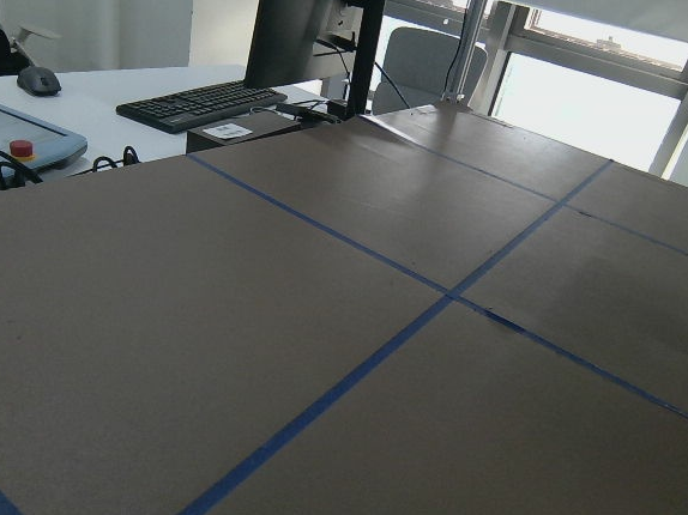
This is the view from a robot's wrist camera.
Question: Looking at this photo, what's the depth of point <520, 449>, in centimetres?
Answer: 39.5 cm

Question: ok so point <124, 412> and point <501, 213>, which one is further away from the camera in this shot
Answer: point <501, 213>

Question: Distance of point <439, 444> from camera < 71 cm?
Answer: yes

Question: Would you say point <331, 238> lies more than 30 cm from where the camera is?
Answer: yes

Question: Estimate the camera's range to point <299, 413>. (Unit: centimetres)
Answer: 38.4 cm

